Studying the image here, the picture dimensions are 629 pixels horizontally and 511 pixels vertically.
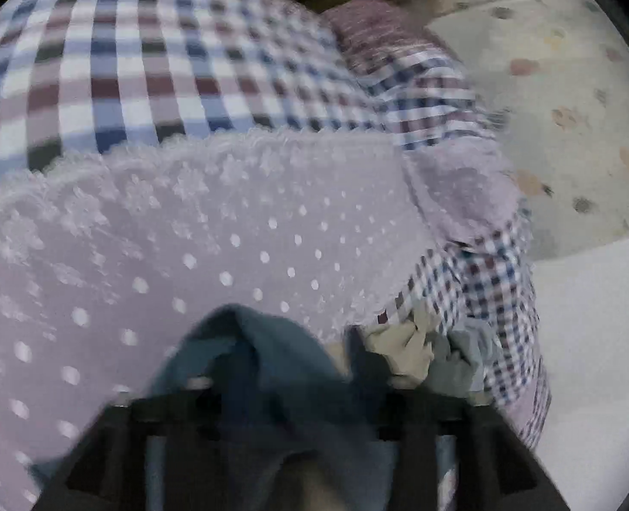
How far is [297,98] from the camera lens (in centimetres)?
28.1

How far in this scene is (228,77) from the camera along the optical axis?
204 millimetres

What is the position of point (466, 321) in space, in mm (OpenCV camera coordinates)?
(412, 173, 614)

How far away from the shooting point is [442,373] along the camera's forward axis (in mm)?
294

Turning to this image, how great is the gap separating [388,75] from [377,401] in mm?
590

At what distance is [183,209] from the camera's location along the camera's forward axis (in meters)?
0.16

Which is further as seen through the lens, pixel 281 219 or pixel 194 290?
pixel 281 219

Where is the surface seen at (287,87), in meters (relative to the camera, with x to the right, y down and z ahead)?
(-0.029, -0.204, 0.272)

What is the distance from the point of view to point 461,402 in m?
0.07

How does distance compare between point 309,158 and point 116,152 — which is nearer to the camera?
point 116,152

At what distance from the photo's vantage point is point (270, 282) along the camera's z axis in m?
0.21

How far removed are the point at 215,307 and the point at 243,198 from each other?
0.09m

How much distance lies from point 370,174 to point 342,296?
0.662 feet

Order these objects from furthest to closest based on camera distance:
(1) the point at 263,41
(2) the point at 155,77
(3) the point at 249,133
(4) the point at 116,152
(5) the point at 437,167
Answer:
1. (5) the point at 437,167
2. (1) the point at 263,41
3. (3) the point at 249,133
4. (2) the point at 155,77
5. (4) the point at 116,152

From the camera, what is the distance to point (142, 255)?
0.13 m

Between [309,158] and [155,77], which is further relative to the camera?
[309,158]

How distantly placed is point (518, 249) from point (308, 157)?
1.932 feet

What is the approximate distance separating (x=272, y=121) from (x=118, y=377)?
0.25 m

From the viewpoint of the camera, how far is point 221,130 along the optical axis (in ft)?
0.63

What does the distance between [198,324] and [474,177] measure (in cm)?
58.2

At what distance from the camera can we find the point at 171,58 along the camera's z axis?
15.7cm

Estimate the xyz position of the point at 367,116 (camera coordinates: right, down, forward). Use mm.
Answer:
(96, -246, 417)

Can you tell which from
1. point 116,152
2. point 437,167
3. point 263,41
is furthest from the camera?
point 437,167
